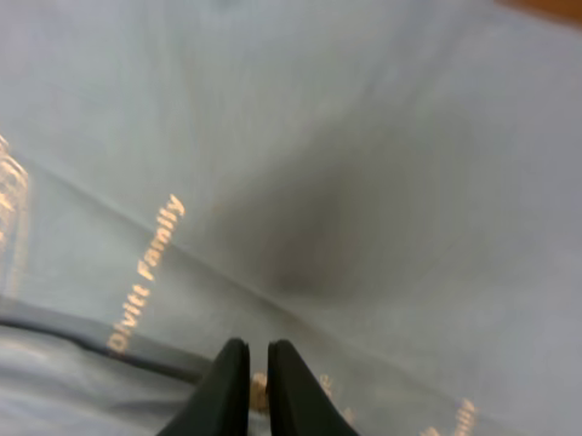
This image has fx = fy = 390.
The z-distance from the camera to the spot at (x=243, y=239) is 14.2 cm.
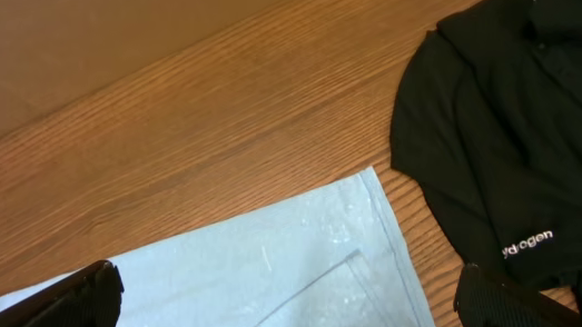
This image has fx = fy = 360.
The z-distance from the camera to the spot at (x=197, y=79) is 44.3 cm.
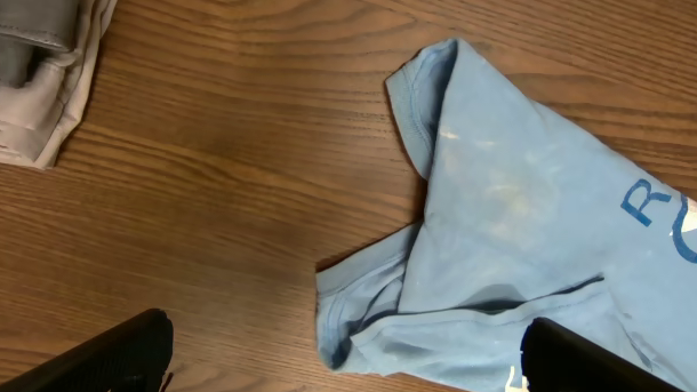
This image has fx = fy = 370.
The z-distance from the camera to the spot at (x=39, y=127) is 21.0 cm.
